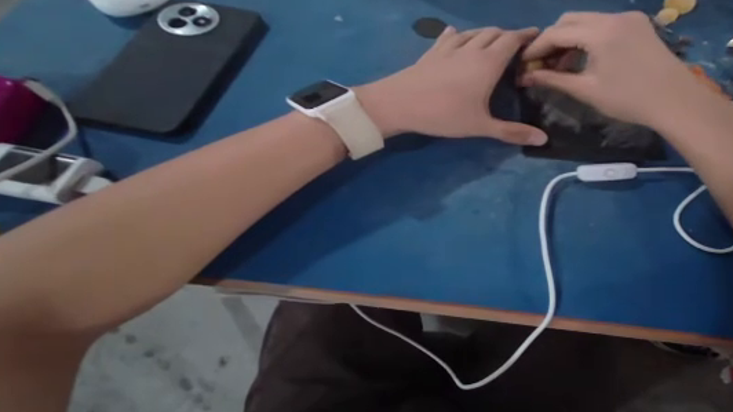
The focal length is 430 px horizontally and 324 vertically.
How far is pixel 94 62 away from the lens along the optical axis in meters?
0.375

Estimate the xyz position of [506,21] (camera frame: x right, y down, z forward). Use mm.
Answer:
(129, -227, 370)

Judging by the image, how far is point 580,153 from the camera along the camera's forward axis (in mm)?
306

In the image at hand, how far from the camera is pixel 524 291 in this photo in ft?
0.891

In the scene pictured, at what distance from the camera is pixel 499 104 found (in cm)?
33.3

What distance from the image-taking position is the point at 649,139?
0.303 meters

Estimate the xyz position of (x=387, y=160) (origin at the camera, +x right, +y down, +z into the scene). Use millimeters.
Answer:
(17, -45, 317)

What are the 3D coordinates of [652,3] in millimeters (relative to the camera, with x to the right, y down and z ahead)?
(288, -273, 373)

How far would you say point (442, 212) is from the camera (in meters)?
0.298

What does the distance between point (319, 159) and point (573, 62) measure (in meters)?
0.233

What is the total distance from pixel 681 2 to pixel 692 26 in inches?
1.27

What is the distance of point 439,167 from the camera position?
311mm

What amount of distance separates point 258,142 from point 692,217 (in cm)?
30.7

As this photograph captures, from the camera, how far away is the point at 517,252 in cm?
28.1

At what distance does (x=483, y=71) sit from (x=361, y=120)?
0.352ft

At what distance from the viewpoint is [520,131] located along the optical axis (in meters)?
0.302

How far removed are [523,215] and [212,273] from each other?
0.211 meters
